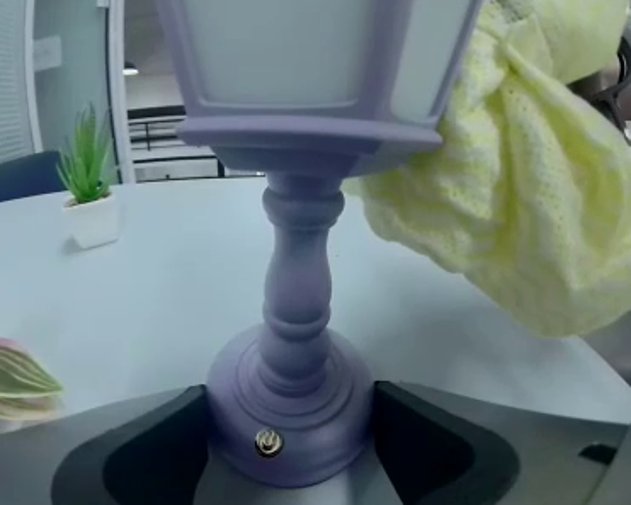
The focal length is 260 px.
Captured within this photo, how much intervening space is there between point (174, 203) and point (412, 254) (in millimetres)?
313

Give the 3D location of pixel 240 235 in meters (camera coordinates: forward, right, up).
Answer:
(0.254, -0.077, 0.018)

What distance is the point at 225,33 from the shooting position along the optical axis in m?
0.030

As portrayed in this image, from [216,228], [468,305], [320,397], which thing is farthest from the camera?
[216,228]

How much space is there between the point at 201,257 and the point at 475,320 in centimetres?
22.8

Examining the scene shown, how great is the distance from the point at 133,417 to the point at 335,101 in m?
0.085

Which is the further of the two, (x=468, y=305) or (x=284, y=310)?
(x=468, y=305)

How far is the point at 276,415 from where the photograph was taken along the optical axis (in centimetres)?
8.6

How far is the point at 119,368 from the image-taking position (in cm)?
10.4

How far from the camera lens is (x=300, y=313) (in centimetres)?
6.3

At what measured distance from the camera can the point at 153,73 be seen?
82.63 inches

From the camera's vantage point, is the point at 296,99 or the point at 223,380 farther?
the point at 223,380

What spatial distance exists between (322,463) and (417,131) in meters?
0.103

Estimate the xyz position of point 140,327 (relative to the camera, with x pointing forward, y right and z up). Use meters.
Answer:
(0.131, -0.105, -0.046)

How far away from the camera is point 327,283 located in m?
0.064

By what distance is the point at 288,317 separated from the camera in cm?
6.4

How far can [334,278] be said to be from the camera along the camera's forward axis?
0.676ft

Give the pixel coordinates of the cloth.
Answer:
(529, 160)
